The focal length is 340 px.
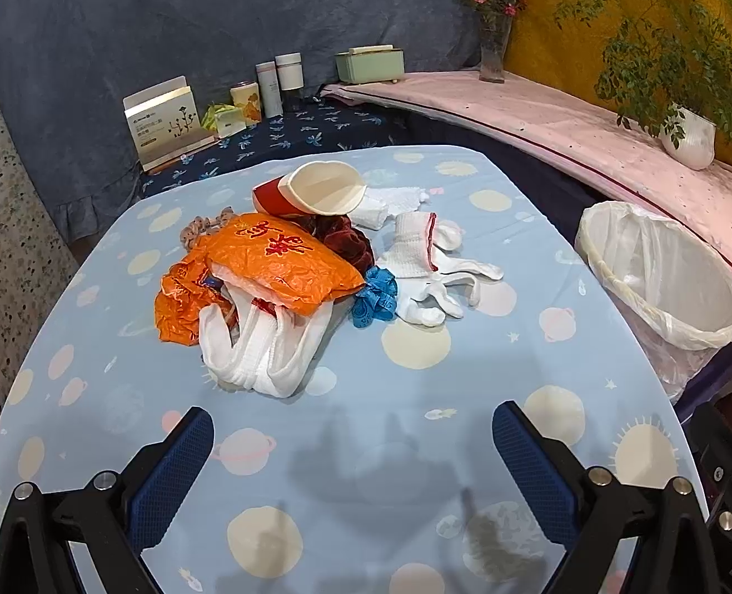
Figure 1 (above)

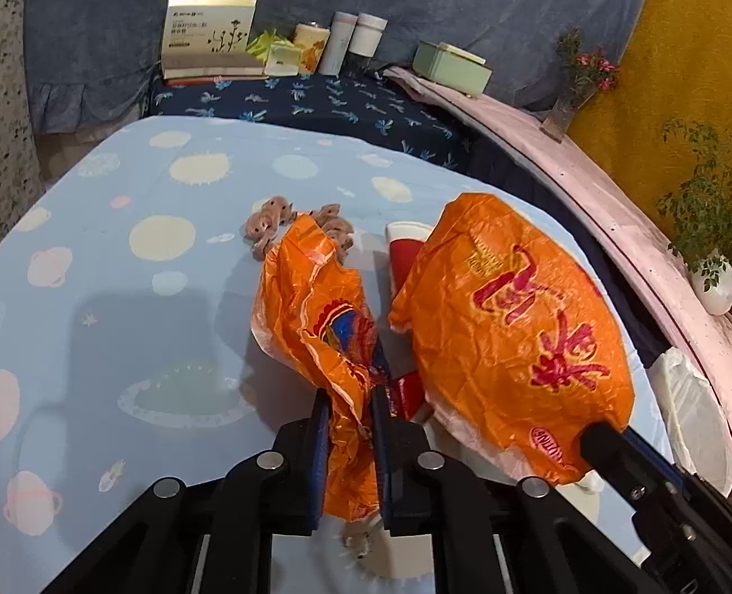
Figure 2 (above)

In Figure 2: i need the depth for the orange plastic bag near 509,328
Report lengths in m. 0.125 m
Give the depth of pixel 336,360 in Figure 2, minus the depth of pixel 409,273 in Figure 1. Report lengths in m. -0.185 m
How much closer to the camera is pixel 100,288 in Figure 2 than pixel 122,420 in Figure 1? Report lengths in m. 0.040 m
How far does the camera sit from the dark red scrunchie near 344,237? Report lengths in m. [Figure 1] 0.273 m
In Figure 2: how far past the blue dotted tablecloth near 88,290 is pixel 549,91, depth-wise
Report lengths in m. 0.845 m
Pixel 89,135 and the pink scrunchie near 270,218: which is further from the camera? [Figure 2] pixel 89,135
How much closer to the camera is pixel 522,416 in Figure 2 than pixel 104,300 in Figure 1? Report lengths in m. 0.204 m
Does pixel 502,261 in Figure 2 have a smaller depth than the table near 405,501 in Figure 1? yes
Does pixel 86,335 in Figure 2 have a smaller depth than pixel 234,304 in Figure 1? yes
